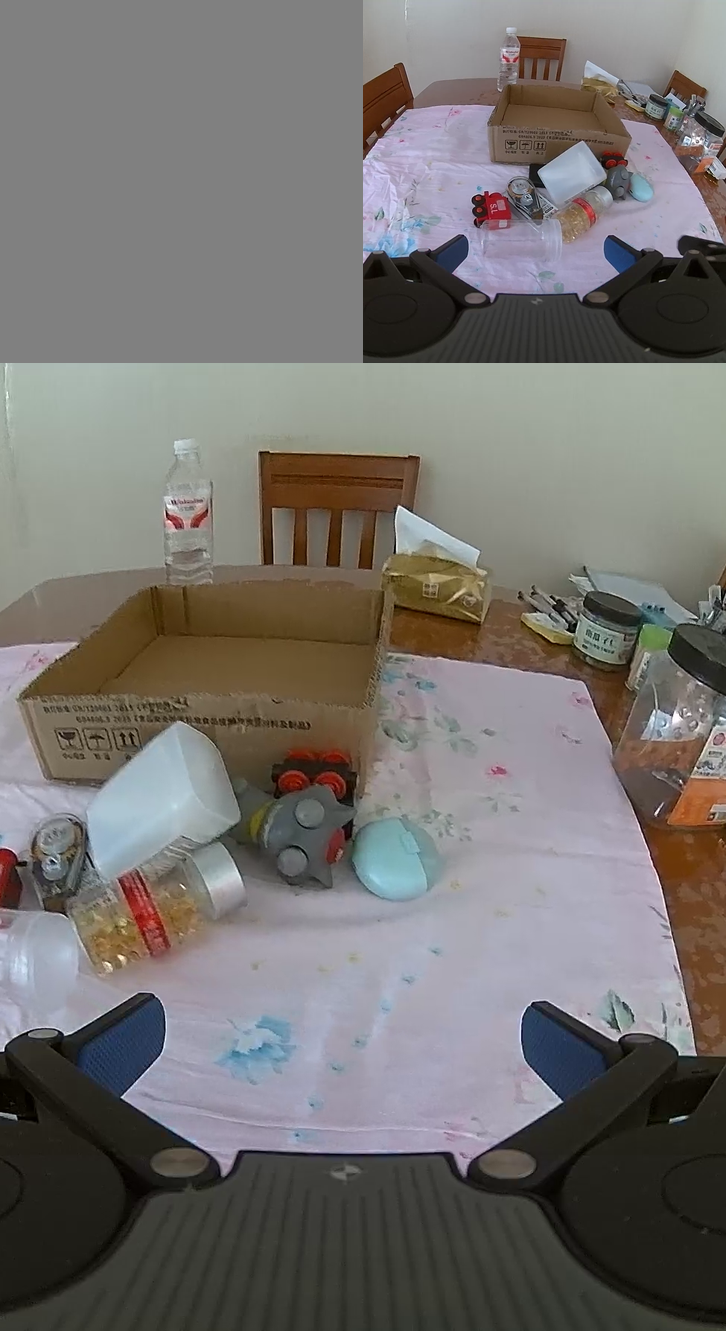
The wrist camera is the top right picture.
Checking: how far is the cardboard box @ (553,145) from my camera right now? About 13.7 in.
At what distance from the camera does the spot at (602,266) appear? About 9.9 in.
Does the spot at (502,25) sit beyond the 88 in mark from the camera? No.
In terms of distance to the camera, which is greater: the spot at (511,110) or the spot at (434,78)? The spot at (434,78).
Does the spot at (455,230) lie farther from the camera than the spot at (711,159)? No.
